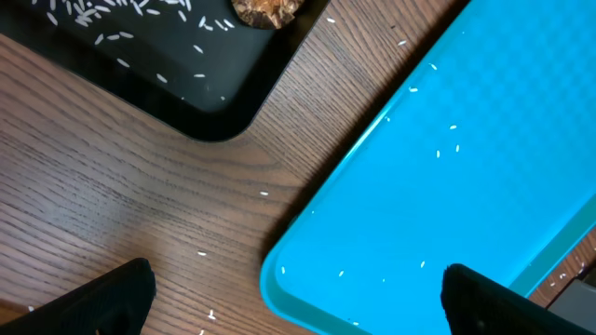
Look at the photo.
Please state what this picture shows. The picture shows parts of two trays, one black and one blue, on a wooden surface scattered with small white grains.
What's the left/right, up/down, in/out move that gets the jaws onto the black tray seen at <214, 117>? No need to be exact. left 5 cm, up 2 cm and forward 12 cm
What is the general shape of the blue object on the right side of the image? Rectangular with rounded corners.
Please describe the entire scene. A wooden surface holds a black tray at the upper left and a blue tray on the right, with small white grains scattered over both trays and the wood. A brownish, rounded item is partly visible in the black tray at the top edge. Two dark gripper fingers extend into view from the bottom of the image.
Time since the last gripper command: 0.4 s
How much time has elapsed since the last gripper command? The elapsed time since the last gripper command is 0.4 s.
